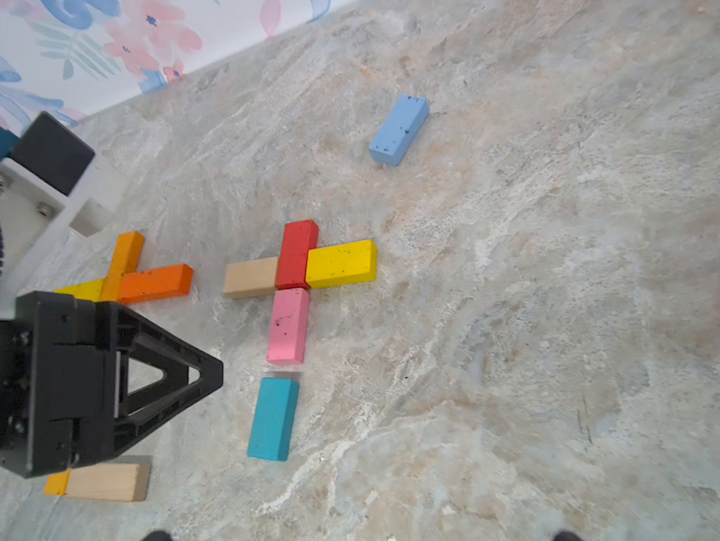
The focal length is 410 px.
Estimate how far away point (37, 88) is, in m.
0.640
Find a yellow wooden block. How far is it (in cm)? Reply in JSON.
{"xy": [344, 264], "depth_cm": 34.5}
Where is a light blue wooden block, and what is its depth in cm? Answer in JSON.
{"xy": [400, 128], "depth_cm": 37.2}
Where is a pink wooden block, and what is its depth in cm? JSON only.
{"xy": [292, 301], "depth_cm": 35.3}
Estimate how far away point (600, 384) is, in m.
0.259
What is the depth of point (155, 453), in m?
0.371
